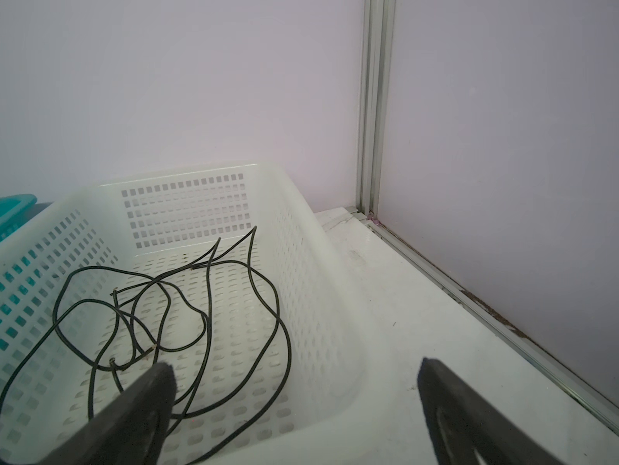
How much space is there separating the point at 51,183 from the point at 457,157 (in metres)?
0.515

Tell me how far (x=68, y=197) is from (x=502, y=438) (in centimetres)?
40.3

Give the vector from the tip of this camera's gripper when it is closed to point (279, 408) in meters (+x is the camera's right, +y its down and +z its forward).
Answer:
(-0.016, 0.076, 0.104)

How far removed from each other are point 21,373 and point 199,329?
0.414 ft

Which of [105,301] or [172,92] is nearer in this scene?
[105,301]

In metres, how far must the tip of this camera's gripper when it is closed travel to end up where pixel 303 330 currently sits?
0.127

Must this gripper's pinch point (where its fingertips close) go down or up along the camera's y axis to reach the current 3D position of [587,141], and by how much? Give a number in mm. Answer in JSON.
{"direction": "up", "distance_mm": 116}

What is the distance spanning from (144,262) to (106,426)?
1.080ft

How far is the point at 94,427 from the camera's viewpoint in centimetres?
6.4

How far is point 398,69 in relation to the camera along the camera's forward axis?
38.2 centimetres

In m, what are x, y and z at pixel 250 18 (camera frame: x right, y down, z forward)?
(-0.076, -0.259, 0.326)

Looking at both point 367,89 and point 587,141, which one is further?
point 367,89

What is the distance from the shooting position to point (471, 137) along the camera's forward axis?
0.306m

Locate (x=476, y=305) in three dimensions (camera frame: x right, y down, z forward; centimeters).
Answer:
(18.0, 7.4, 29.8)

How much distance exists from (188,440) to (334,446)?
0.472 feet

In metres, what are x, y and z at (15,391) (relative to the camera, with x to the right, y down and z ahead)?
(-0.208, 0.105, 0.174)

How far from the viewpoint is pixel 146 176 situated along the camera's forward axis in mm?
342

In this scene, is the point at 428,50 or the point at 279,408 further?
the point at 428,50

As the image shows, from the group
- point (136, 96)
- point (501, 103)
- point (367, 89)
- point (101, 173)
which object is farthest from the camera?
point (367, 89)

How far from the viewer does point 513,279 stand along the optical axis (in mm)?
298

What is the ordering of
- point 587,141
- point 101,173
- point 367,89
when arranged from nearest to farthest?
point 587,141 → point 101,173 → point 367,89

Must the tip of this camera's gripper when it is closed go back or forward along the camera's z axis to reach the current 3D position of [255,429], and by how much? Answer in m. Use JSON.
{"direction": "forward", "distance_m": 0.092}

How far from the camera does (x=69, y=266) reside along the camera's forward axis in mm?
253

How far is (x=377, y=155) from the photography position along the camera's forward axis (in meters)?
0.457

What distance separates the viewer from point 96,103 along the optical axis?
29.9 cm

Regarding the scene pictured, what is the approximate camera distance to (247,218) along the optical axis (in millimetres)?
390

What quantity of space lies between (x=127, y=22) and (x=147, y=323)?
1.035 ft
